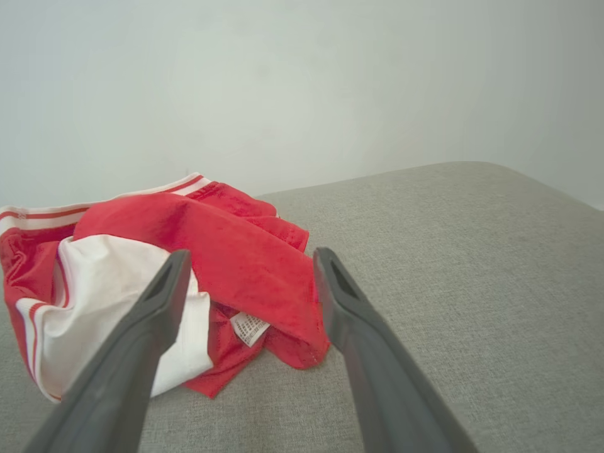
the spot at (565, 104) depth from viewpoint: 0.656 meters.
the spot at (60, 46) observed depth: 0.477 meters.
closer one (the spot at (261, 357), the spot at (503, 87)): The spot at (261, 357).
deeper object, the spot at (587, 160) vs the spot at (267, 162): The spot at (587, 160).
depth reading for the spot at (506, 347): 0.203 meters.
